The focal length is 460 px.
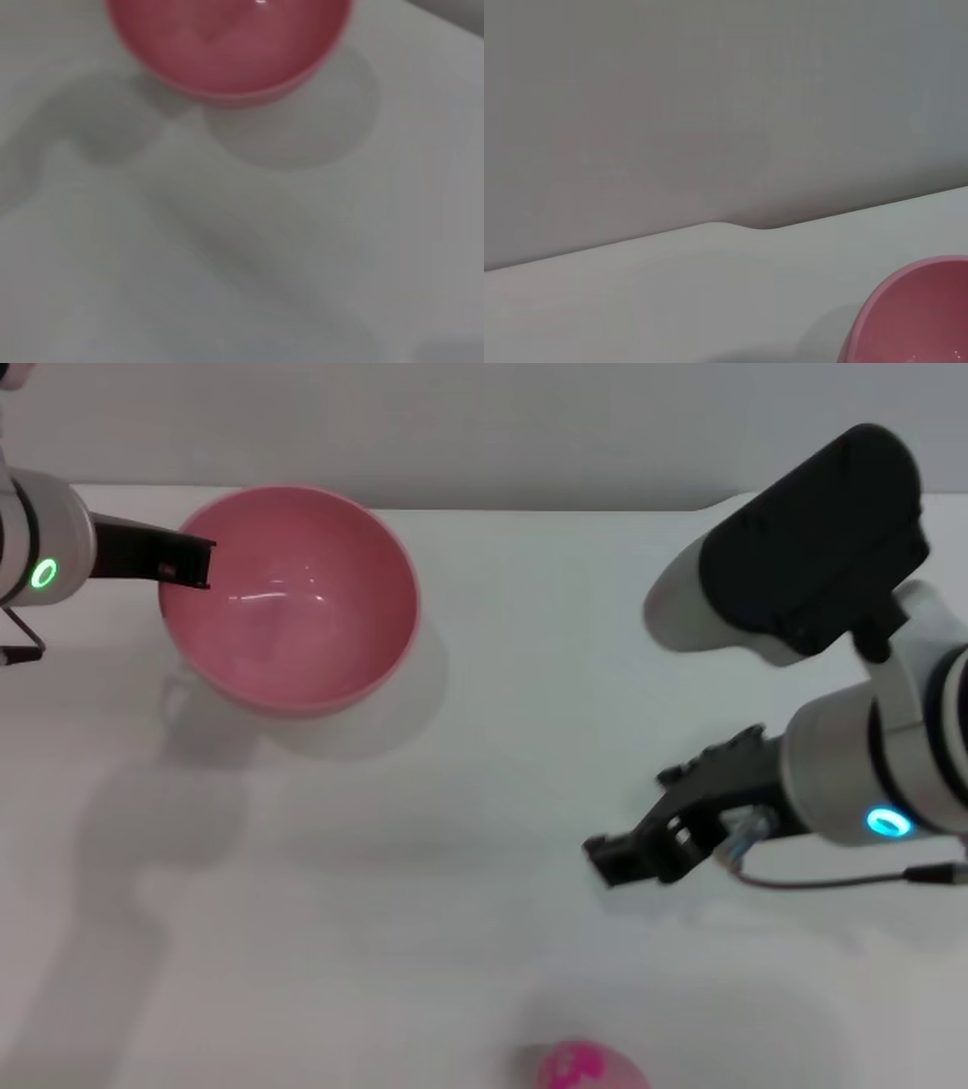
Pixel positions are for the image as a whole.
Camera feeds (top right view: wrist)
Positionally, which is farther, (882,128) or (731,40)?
(882,128)

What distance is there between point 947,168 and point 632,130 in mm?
314

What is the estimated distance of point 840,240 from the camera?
41.1 cm

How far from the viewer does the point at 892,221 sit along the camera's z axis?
16.61 inches

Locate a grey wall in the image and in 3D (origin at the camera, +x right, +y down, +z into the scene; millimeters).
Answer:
(711, 98), at (-7, -63, 340)

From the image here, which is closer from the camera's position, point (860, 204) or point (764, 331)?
point (764, 331)

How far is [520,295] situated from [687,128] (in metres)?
0.199

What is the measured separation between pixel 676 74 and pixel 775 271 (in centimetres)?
18.3

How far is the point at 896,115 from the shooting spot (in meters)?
0.396

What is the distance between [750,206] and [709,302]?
0.102 meters

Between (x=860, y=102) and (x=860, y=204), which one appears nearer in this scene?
(x=860, y=102)

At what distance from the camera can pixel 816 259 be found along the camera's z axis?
0.397 metres

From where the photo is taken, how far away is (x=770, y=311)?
0.364m

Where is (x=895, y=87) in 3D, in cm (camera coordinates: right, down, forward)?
(14.0, -7.7, 37.5)

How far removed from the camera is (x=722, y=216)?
434mm

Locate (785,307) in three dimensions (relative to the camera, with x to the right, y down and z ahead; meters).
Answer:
(0.051, 0.099, 0.366)

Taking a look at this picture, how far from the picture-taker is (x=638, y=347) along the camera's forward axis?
0.350 m

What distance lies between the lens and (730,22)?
0.303 m
